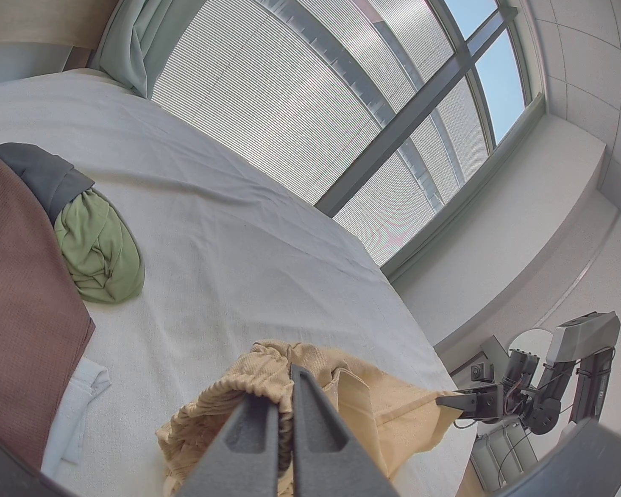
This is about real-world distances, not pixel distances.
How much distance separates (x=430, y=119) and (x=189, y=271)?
5.813 ft

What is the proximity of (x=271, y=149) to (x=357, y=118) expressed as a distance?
579 mm

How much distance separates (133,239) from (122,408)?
189mm

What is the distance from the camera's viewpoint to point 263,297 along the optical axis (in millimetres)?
364

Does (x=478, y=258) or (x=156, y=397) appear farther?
(x=478, y=258)

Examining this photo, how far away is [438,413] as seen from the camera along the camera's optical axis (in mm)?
243

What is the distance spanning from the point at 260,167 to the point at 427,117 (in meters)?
1.219

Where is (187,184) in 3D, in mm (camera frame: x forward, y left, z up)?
(421, 263, 143)

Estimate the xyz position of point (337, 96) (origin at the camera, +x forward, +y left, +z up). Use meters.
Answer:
(1.125, -0.175, 0.874)

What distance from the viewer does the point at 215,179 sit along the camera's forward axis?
577 millimetres

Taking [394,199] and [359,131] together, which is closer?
[359,131]

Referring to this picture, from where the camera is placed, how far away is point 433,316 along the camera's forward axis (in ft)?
5.944

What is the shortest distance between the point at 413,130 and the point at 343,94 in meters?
0.536

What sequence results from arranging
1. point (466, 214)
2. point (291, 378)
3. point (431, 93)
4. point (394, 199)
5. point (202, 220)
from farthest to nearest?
point (466, 214), point (394, 199), point (431, 93), point (202, 220), point (291, 378)

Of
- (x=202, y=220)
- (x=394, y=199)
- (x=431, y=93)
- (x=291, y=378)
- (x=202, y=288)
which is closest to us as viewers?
(x=291, y=378)

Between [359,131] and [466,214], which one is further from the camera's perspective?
[466,214]

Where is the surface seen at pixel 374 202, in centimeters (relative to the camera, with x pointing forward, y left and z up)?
(163.9, -49.2, 35.1)

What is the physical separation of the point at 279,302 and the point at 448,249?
202.6 cm

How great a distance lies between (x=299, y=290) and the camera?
0.472 metres

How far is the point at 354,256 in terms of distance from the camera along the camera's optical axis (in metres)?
1.154

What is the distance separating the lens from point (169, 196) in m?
0.359

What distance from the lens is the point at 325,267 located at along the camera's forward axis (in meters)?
0.699

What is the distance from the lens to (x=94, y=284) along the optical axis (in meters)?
0.153
